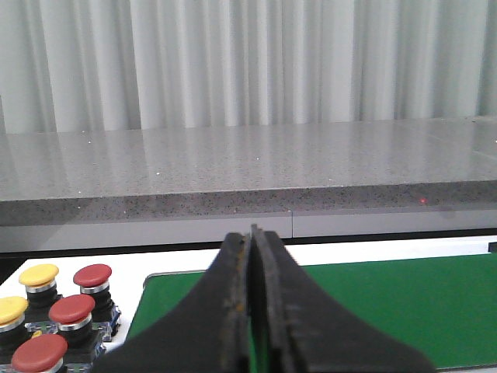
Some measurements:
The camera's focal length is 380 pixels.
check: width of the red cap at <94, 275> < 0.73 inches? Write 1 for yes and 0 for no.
0

